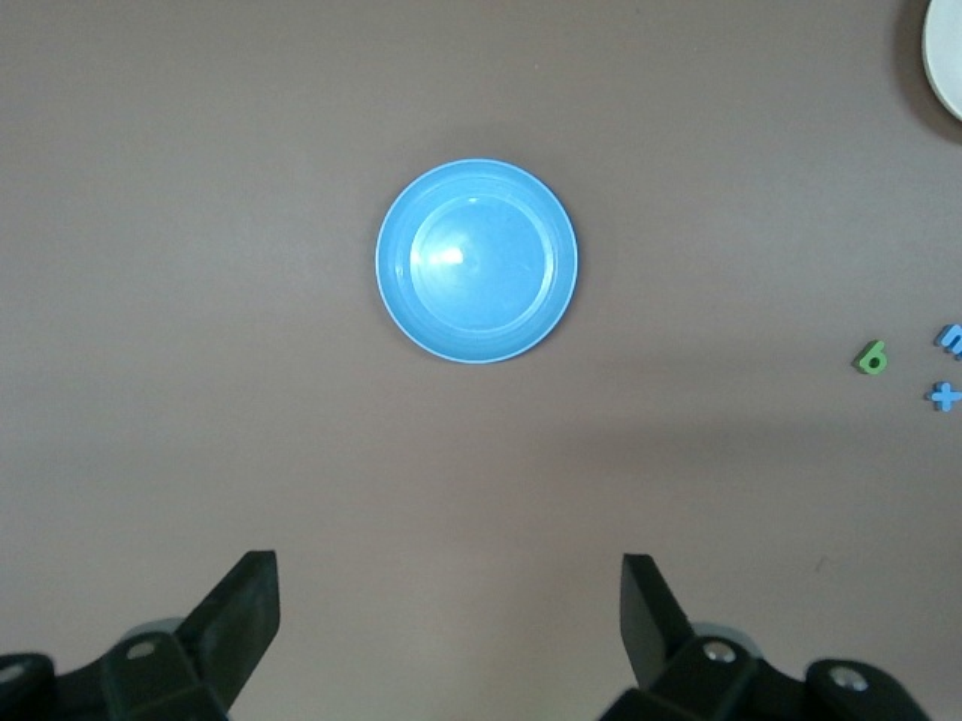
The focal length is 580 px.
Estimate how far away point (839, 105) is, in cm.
57.0
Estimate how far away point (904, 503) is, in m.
0.613
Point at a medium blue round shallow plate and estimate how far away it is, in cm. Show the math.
Pixel: (477, 262)
Opposite edges: (476, 159), (476, 362)
Span in pixels = 362 - 159 = 203 px
Real span ≈ 19.9 cm
Distance from the camera = focal length * real span / span in pixels = 580 * 19.9 / 203 = 56.9 cm
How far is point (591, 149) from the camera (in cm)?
58.2
